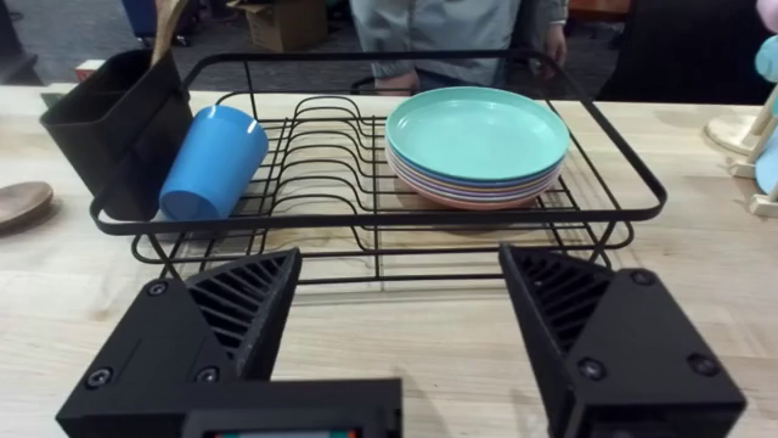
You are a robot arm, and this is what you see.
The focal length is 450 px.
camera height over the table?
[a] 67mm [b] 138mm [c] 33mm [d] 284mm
d
